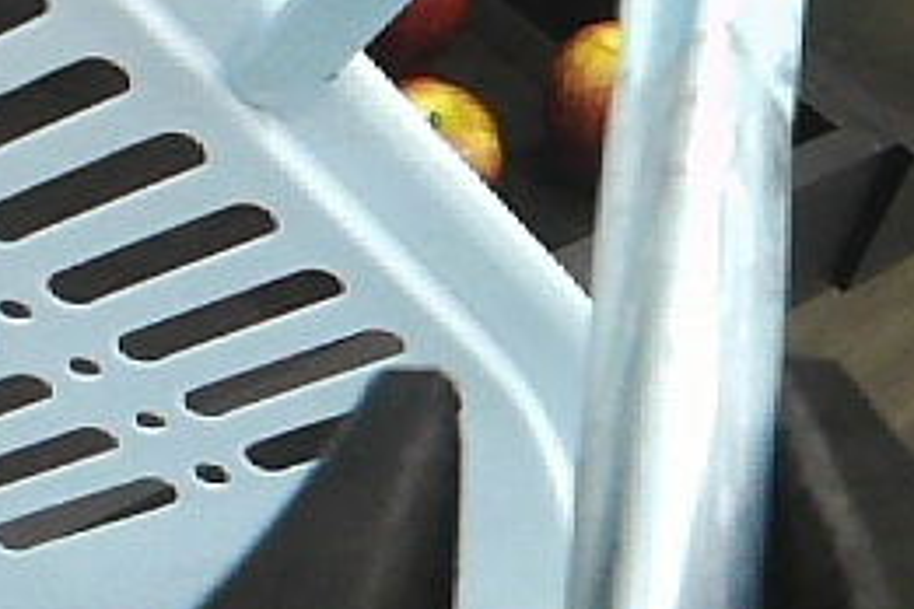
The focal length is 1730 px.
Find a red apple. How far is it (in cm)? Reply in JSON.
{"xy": [586, 68], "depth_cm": 86.5}
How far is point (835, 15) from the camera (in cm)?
114.7
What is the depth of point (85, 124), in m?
0.26
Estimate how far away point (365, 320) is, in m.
0.28
